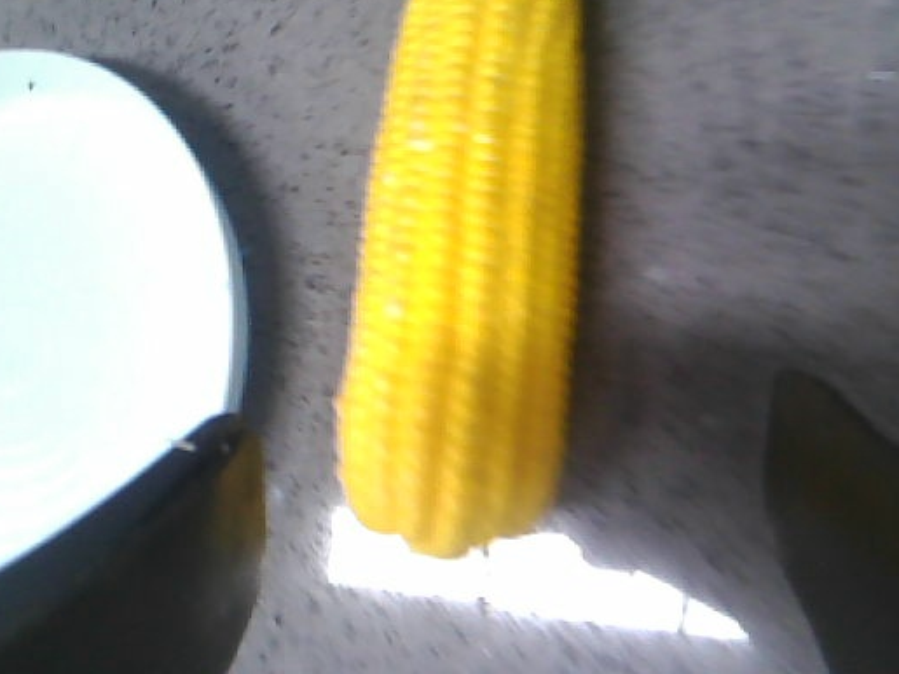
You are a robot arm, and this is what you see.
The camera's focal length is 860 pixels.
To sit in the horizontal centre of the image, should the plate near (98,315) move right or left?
right

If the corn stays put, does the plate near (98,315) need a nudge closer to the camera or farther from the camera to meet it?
closer

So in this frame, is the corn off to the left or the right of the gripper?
left

